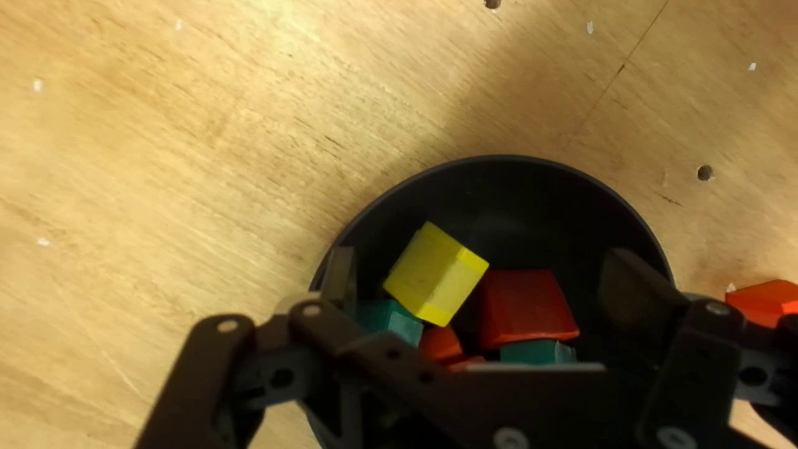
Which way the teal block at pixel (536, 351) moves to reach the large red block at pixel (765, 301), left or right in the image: right.
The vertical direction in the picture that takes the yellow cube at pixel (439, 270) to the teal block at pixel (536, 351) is down.
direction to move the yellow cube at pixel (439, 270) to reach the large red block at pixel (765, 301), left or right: right
